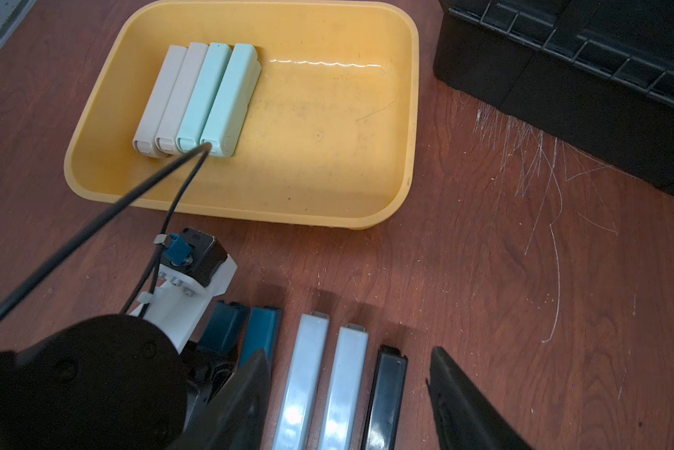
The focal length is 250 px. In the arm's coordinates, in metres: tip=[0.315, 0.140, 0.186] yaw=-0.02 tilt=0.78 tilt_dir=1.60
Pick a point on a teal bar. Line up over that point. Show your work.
Teal bar: pixel (223, 129)
Going straight down, the gripper lands at: (361, 332)
Offset right in the image ≈ -0.161 m
Offset up in the image ≈ 0.205 m
Image right, in the arm's axes = (cos(yaw), sin(yaw)) = (cos(-0.02), sin(-0.02)) = (1.000, -0.020)
Image up, in the arm's axes = (-sin(yaw), cos(yaw)) = (0.020, 1.000)
Move = offset right · image right + offset up · image up = -0.161 · (1.000, -0.020) + 0.205 · (0.020, 1.000) = (-0.157, 0.208) m
New position = tip + move = (0.315, 0.140) + (-0.157, 0.208) = (0.158, 0.348) m
Distance to move = √((-0.157)² + 0.208²) = 0.261 m
Lined up to begin with (within 0.02 m)? 0.261 ≥ 0.02, so no
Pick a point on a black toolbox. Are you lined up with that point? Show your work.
Black toolbox: pixel (608, 70)
Going straight down, the gripper lands at: (361, 332)
Offset right in the image ≈ 0.210 m
Offset up in the image ≈ 0.196 m
Image right, in the arm's axes = (cos(yaw), sin(yaw)) = (cos(-0.02), sin(-0.02)) = (1.000, -0.020)
Image up, in the arm's axes = (-sin(yaw), cos(yaw)) = (0.020, 1.000)
Move = offset right · image right + offset up · image up = 0.210 · (1.000, -0.020) + 0.196 · (0.020, 1.000) = (0.214, 0.192) m
New position = tip + move = (0.315, 0.140) + (0.214, 0.192) = (0.529, 0.332) m
Distance to move = √(0.214² + 0.192²) = 0.288 m
Lined up (within 0.02 m)? 0.288 ≥ 0.02, so no
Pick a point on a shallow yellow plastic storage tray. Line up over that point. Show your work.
Shallow yellow plastic storage tray: pixel (321, 162)
Going straight down, the gripper lands at: (361, 332)
Offset right in the image ≈ -0.050 m
Offset up in the image ≈ 0.179 m
Image right, in the arm's axes = (cos(yaw), sin(yaw)) = (cos(-0.02), sin(-0.02)) = (1.000, -0.020)
Image up, in the arm's axes = (-sin(yaw), cos(yaw)) = (0.020, 1.000)
Move = offset right · image right + offset up · image up = -0.050 · (1.000, -0.020) + 0.179 · (0.020, 1.000) = (-0.046, 0.180) m
New position = tip + move = (0.315, 0.140) + (-0.046, 0.180) = (0.269, 0.320) m
Distance to move = √((-0.046)² + 0.180²) = 0.186 m
Lined up to begin with (within 0.02 m)? 0.186 ≥ 0.02, so no
